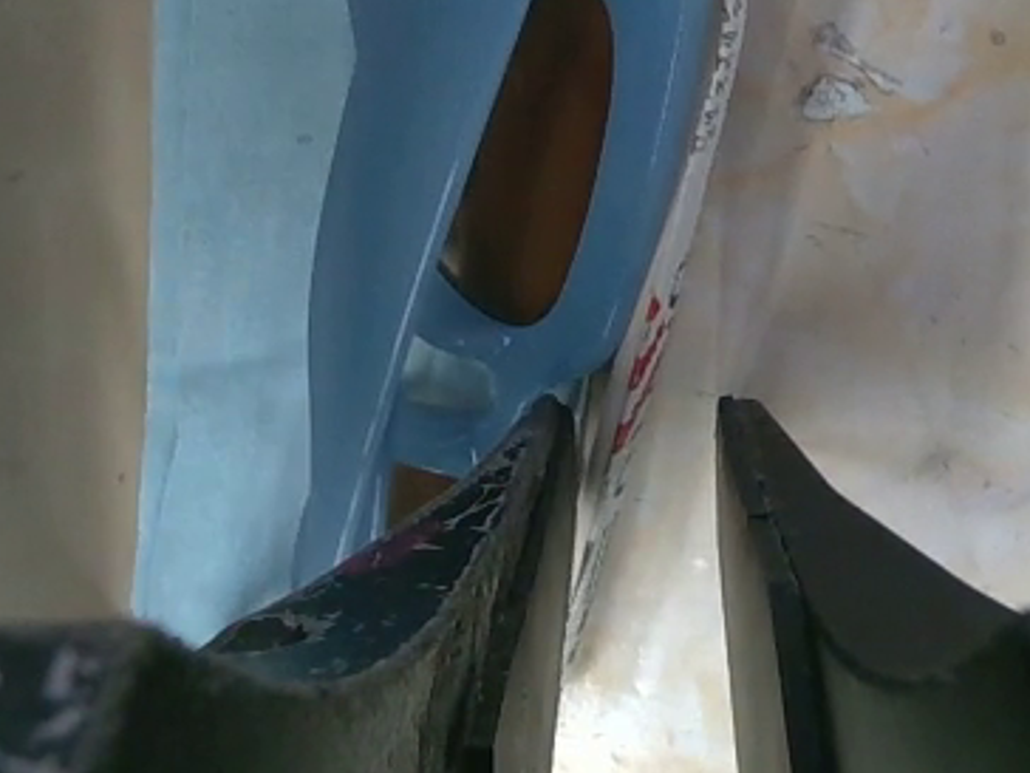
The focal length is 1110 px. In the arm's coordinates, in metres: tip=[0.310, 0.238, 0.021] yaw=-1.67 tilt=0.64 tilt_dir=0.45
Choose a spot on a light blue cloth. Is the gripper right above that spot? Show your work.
Light blue cloth: pixel (256, 24)
Where the gripper would land: (651, 417)
Offset right in the picture ~ -0.048 m
Offset up in the picture ~ 0.050 m
Picture right, in the arm's axes = (cos(yaw), sin(yaw)) = (cos(-1.67), sin(-1.67)) = (-0.099, -0.995)
Picture up, in the arm's axes = (-sin(yaw), cos(yaw)) = (0.995, -0.099)
Move = offset right * picture right + offset up * picture up = -0.048 * (-0.099, -0.995) + 0.050 * (0.995, -0.099) = (0.055, 0.043) m
Target = tip + move = (0.310, 0.238) + (0.055, 0.043) = (0.365, 0.281) m
Length of the move = sqrt(0.055**2 + 0.043**2) = 0.070 m
Lined up (within 0.02 m)? 0.070 >= 0.02, so no
